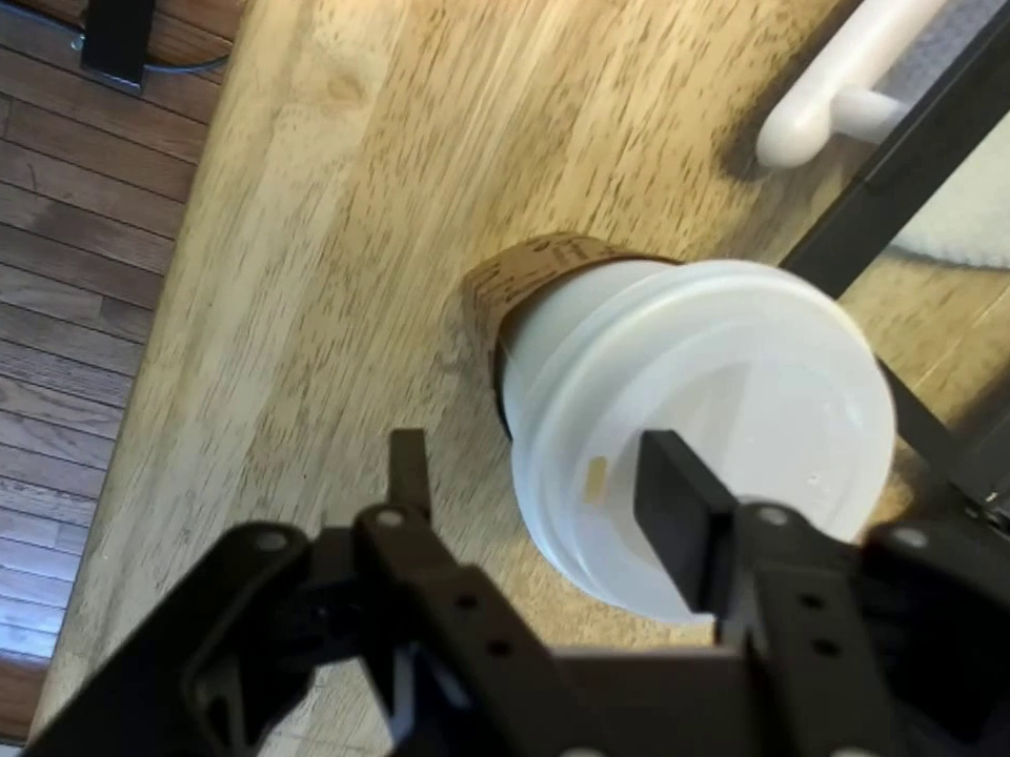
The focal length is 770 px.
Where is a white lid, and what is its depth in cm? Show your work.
Position in the image: (725, 359)
Edges: (526, 523), (867, 348)
Size in pixels = sqrt((867 - 526)**2 + (523 - 348)**2) = 383 px
Actual size ~ 8.0 cm
Distance from the camera = focal length * actual size / size in pixels = 770 * 8.0 / 383 = 16.1 cm
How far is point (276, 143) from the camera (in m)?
0.244
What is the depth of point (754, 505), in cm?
12.8
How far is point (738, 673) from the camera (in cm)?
9.3
